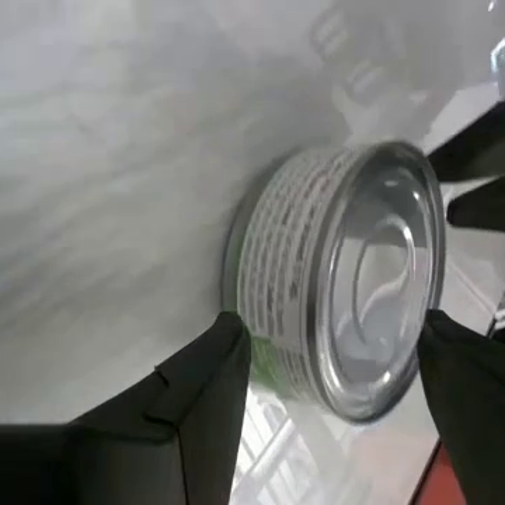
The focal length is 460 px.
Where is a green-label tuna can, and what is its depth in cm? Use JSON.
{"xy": [334, 264], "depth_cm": 11.7}
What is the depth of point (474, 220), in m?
0.156
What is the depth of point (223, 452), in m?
0.082
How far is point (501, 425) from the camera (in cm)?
6.9
